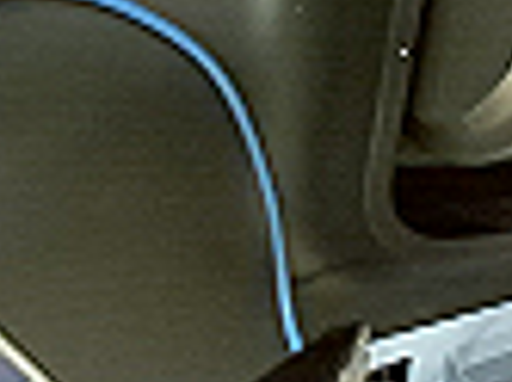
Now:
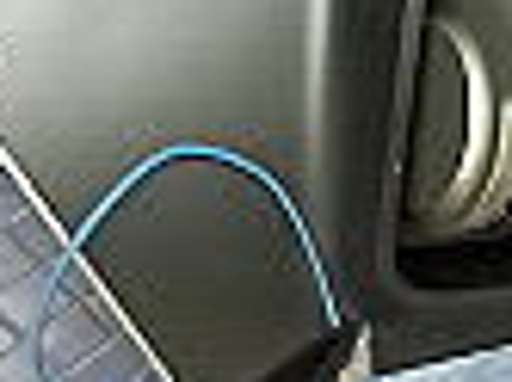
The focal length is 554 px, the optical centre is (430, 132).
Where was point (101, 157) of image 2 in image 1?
out of view
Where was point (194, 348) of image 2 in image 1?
[68, 322]
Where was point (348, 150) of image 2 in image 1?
[324, 18]
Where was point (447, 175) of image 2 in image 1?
[492, 66]
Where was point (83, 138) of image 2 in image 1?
out of view
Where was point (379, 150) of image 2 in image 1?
[376, 20]
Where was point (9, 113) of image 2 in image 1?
out of view
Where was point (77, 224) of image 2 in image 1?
out of view
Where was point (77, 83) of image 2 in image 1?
out of view
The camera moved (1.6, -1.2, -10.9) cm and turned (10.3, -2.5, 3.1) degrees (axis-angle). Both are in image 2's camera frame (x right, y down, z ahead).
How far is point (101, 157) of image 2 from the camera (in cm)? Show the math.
Match in image 1: out of view, so can't triangulate
Depth by eye ≈ 24.1 cm
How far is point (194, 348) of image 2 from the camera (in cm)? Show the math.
Match in image 1: (68, 322)
Lens distortion: small
With the camera's turn undone = (68, 322) rotated by (-10.3, 2.5, -3.1) degrees = (87, 455)
Shift in x = 87 - 194 = -107 px
Pixels from centre = 87 - 430 = -343 px
Depth = (focal length · move right - pixels from centre · move ahead) / shift = (554 · 1.6 - (-343) · (-10.9)) / (-107) = (886.4 - 3738.7) / (-107) = -2852.3 / (-107) = 26.7 cm
